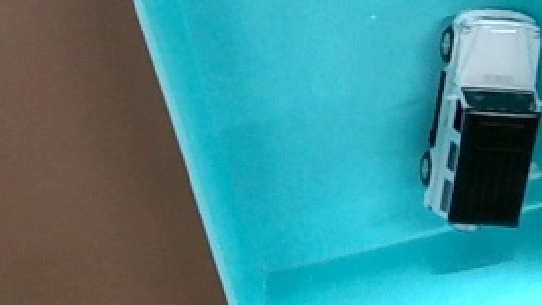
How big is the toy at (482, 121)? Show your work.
Real size ≈ 12.8 cm
Edges: (466, 226), (501, 11)
Size in pixels = √((501 − 466)² + (226 − 11)²) = 218 px
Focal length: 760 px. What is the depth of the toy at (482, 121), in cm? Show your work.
Depth = focal length × real size ÷ size in pixels = 760 × 12.8 ÷ 218 = 44.6 cm
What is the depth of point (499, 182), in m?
0.44
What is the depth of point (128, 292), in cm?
52.4
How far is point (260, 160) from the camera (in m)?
0.49
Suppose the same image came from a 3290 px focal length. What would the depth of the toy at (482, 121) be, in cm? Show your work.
Depth = focal length × real size ÷ size in pixels = 3290 × 12.8 ÷ 218 = 193.2 cm
